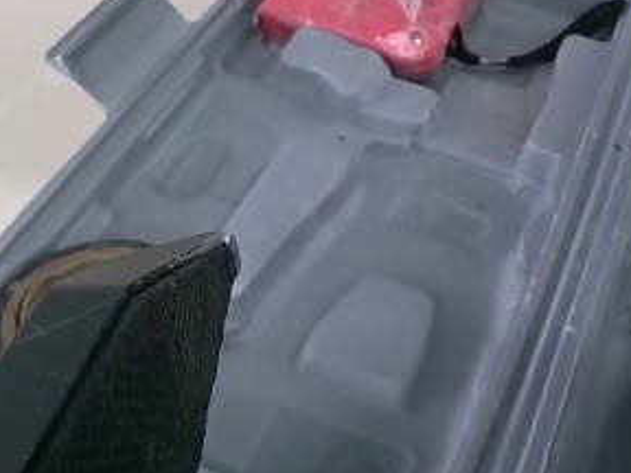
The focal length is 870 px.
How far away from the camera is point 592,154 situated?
0.731 ft

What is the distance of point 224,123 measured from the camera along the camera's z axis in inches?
9.67

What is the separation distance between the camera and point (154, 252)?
0.09m

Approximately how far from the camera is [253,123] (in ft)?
0.81

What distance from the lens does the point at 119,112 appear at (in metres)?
0.23

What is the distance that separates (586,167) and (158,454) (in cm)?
16.7

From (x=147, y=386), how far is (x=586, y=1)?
0.761ft

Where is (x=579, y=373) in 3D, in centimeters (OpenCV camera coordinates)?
(5.7, 3.0, 18.2)

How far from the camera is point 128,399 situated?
0.246 ft

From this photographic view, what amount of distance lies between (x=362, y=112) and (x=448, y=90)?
29mm

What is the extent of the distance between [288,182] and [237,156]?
20 millimetres

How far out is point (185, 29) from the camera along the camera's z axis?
256 millimetres

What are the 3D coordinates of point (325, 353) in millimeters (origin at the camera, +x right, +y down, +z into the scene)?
(3, 27, 201)

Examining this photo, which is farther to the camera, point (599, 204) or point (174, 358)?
point (599, 204)

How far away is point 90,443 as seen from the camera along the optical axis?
6.9 cm

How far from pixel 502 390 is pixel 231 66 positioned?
0.427ft

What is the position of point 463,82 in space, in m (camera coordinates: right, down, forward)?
(0.045, -0.047, 0.257)

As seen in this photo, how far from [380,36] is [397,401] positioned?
0.374 ft

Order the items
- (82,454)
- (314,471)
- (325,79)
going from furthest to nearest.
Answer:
(325,79) > (314,471) > (82,454)

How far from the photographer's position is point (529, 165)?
23.2 centimetres

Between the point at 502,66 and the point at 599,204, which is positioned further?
the point at 502,66

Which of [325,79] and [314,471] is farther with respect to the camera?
[325,79]

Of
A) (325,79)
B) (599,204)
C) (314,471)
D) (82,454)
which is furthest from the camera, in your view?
(325,79)
